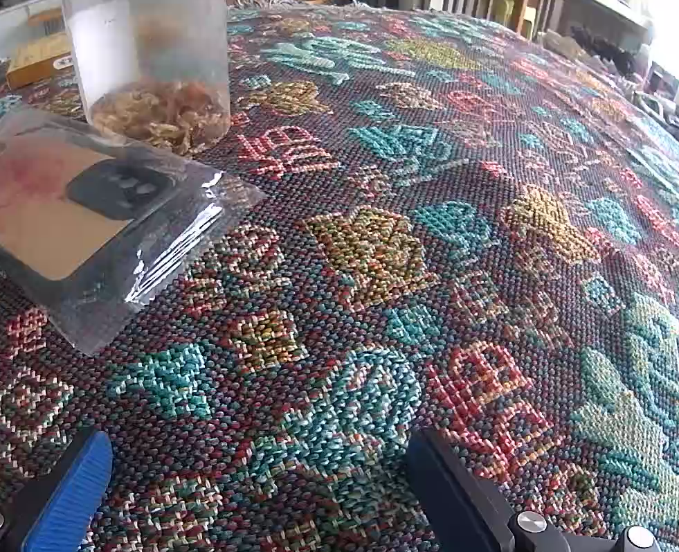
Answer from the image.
please estimate depth for point [36, 476] Answer: About 0.092 metres
I want to know how far point [239, 117] is from point [521, 230]. Answer: About 0.175 metres
Quick sanity check: point [239, 117] more than 0.4 metres out from the camera? Answer: Nope
which one is more distant point [529, 139] or point [113, 125] Answer: Point [529, 139]
